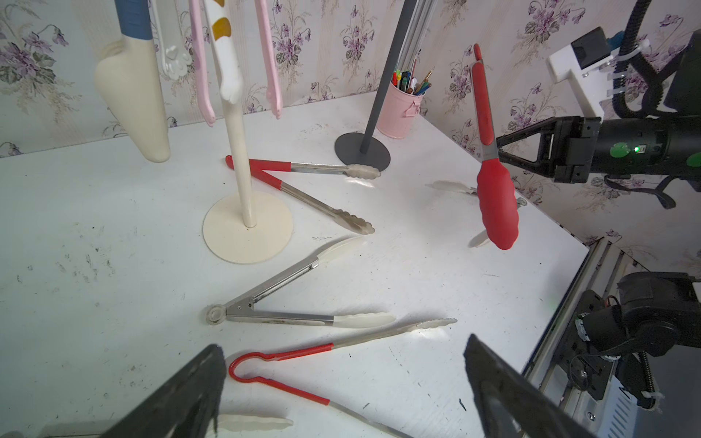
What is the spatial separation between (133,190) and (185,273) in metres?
0.176

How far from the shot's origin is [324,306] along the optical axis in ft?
1.179

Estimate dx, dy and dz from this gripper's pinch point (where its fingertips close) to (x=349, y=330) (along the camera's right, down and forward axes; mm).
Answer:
(4, 101, 252)

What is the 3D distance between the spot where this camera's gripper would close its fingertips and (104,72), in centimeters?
24.5

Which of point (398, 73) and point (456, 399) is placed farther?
point (398, 73)

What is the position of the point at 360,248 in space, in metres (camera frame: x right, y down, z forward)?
(0.025, 0.053, 0.433)

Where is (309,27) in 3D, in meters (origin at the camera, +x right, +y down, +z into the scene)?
(-0.089, -0.426, 0.591)

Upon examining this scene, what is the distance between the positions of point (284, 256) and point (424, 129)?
22.28 inches

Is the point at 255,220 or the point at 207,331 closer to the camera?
the point at 207,331

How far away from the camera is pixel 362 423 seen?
0.288 m

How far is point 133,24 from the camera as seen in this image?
166mm

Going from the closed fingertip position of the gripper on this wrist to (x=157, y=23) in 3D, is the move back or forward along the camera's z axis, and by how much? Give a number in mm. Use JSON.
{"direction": "forward", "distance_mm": 82}

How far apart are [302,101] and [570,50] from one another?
0.598 m

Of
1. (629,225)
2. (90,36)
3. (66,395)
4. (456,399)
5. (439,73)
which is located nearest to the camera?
(66,395)

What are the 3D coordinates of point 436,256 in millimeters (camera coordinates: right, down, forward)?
(168, 70, 461)

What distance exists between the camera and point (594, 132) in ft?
0.855

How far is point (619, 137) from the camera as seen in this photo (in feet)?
0.835

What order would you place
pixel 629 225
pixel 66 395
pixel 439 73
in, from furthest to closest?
1. pixel 439 73
2. pixel 629 225
3. pixel 66 395

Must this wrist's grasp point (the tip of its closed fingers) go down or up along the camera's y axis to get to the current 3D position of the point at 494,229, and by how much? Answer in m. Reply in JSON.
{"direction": "up", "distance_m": 0.036}

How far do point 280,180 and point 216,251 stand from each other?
6.47 inches

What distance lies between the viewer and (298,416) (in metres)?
0.279

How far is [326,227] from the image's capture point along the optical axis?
443mm

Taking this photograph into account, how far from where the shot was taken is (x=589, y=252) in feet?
1.882

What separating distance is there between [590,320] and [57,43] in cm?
93.1

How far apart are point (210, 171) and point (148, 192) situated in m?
0.100

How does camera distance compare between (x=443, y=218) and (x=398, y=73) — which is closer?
(x=443, y=218)

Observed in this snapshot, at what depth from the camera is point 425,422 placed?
30.3 centimetres
